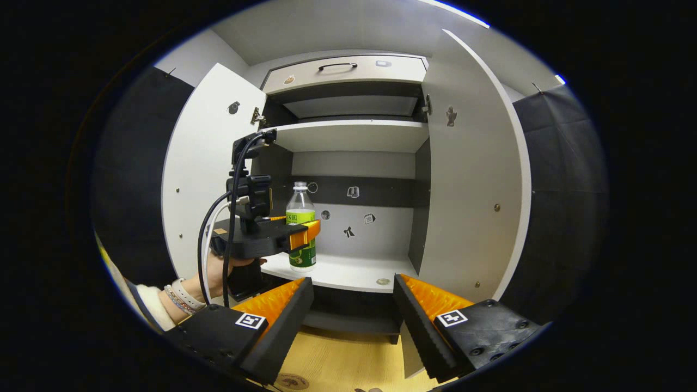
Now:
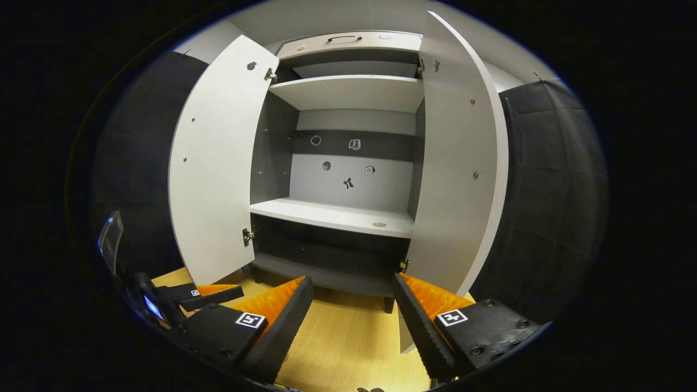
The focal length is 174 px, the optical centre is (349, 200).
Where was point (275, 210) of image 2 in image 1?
[275, 265]
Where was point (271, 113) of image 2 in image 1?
[263, 161]
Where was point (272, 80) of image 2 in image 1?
[260, 123]
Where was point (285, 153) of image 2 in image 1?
[281, 201]
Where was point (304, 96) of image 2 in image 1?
[297, 139]
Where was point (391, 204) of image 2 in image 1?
[393, 251]
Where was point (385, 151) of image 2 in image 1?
[385, 197]
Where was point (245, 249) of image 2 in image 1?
hidden
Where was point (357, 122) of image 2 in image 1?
[355, 167]
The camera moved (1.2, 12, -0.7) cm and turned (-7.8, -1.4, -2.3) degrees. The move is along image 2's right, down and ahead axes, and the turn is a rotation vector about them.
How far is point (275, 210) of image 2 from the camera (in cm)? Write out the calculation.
Same point in image 1: (275, 265)
Lens distortion: too large to triangulate
Depth by eye ≈ 47.5 cm
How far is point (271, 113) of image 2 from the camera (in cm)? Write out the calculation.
Same point in image 1: (263, 161)
Lens distortion: too large to triangulate
Depth by eye ≈ 48.5 cm
